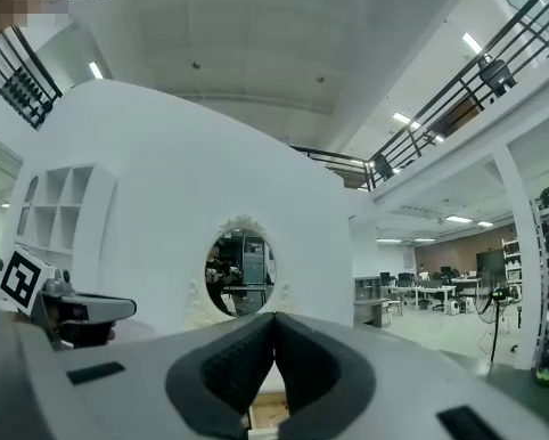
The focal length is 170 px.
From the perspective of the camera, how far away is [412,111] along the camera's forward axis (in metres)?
3.449

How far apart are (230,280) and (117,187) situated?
114.7 cm

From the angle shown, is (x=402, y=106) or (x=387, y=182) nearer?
(x=387, y=182)

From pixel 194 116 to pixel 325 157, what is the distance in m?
2.909

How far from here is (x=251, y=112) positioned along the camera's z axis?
4675 mm

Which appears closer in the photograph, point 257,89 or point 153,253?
point 153,253

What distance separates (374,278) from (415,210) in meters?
1.974

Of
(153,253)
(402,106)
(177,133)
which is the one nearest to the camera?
(153,253)

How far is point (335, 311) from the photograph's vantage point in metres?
1.093

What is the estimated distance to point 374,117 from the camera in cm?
400.9

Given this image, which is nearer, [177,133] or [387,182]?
[177,133]

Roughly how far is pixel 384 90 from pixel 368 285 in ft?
14.960

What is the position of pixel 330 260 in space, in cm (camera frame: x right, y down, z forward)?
(41.0, 29.1, 119.0)

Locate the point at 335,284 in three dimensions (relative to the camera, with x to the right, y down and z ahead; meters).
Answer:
(0.441, 0.462, 1.149)

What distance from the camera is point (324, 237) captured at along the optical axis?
122.7 centimetres

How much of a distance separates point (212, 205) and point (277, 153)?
671mm

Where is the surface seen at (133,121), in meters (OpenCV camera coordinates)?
(-1.281, -0.925, 1.203)

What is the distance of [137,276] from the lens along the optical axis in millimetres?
912

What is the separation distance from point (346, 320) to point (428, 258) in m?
5.855

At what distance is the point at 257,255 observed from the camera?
1119 mm

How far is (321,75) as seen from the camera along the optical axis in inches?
135.88

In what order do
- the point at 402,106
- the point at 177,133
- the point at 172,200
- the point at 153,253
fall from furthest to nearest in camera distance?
1. the point at 402,106
2. the point at 177,133
3. the point at 172,200
4. the point at 153,253

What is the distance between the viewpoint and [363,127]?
436.8 centimetres
